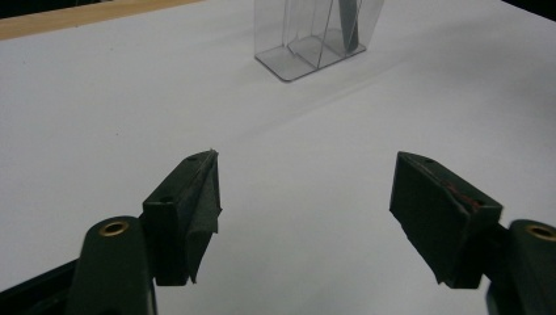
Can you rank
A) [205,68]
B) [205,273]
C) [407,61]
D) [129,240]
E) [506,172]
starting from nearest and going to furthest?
[129,240] → [205,273] → [506,172] → [205,68] → [407,61]

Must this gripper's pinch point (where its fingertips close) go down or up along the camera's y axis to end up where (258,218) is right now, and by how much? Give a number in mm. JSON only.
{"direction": "down", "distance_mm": 33}

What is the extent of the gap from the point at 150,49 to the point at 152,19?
0.226 feet

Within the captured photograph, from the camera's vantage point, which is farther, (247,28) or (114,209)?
(247,28)

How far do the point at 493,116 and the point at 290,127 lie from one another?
0.680 feet

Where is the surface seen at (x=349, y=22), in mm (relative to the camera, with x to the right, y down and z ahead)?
(70, -132, 278)

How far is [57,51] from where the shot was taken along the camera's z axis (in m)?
0.285

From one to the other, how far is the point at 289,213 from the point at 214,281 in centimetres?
6.3

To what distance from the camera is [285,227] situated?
0.611 feet

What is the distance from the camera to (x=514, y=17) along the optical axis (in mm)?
437

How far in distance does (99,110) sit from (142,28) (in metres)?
0.141

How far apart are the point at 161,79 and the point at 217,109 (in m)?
0.068

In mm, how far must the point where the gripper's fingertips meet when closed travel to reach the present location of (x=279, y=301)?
85

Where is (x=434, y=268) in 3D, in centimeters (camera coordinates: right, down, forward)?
(4.3, 3.0, 7.7)

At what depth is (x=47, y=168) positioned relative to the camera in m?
0.198

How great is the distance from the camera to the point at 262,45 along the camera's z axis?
28.3cm

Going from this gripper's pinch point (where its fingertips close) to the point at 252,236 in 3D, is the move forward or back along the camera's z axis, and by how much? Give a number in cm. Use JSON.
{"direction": "forward", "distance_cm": 6.7}

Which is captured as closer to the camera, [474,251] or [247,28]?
[474,251]

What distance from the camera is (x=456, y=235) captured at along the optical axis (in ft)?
0.226

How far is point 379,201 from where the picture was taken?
0.205 m

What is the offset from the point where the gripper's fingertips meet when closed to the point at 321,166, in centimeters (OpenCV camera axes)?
(2.4, -0.1, 10.8)

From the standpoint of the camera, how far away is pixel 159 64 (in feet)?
0.936

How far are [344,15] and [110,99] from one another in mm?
225

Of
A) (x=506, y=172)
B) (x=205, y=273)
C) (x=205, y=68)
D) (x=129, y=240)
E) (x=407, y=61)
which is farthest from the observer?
(x=407, y=61)

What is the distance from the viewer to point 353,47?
31.3 centimetres

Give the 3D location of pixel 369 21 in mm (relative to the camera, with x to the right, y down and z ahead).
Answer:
(95, -143, 298)

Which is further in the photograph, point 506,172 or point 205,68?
point 205,68
